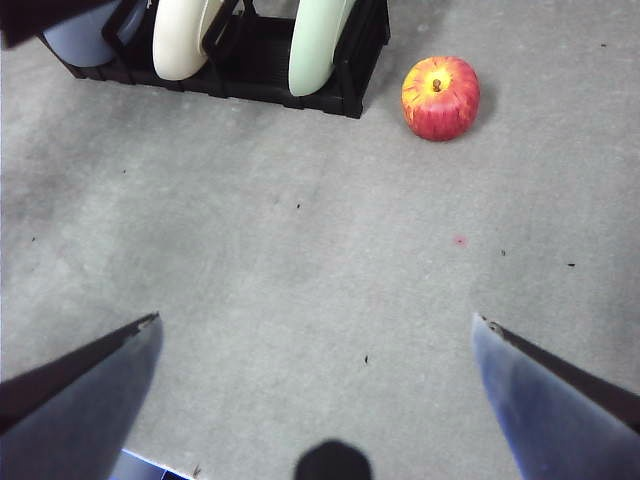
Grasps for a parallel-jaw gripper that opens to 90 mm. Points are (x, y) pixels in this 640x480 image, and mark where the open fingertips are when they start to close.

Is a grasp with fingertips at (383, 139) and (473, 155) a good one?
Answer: No

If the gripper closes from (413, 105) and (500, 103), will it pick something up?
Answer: No

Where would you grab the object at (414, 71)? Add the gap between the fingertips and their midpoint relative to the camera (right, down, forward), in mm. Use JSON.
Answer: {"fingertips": [[391, 106], [489, 101]], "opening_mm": 88, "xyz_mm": [104, -126, 422]}

